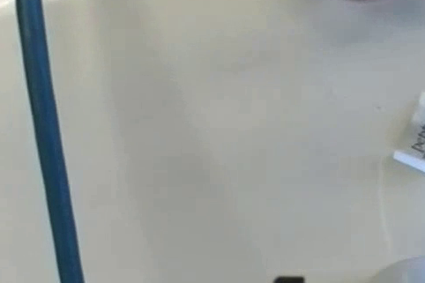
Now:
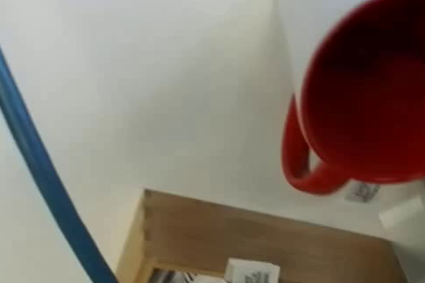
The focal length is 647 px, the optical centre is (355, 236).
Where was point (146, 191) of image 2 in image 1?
out of view
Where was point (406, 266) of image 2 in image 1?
out of view
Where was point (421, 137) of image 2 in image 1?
out of view
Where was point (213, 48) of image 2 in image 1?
out of view
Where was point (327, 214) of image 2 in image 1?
out of view
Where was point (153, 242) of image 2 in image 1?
out of view
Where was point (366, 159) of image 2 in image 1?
out of view
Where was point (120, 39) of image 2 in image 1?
out of view
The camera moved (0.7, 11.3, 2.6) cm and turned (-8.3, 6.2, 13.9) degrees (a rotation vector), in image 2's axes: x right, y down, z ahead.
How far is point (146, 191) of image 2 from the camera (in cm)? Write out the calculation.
Match in image 1: out of view, so can't triangulate
Depth ~ 38.9 cm
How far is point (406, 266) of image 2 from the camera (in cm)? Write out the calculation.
Match in image 1: out of view, so can't triangulate
Depth ~ 50.0 cm
